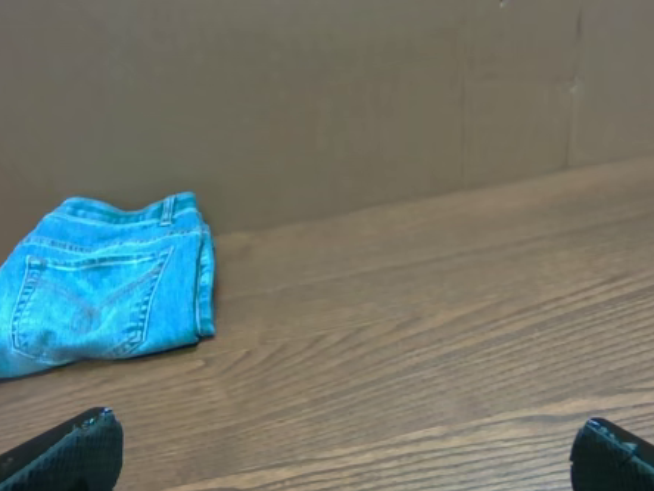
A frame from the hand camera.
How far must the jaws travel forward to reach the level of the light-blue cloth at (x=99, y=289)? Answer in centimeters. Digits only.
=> 32.3
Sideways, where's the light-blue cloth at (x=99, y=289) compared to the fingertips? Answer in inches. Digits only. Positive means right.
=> -9.4
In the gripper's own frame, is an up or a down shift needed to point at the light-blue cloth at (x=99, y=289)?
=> down
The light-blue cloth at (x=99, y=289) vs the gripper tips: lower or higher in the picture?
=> higher
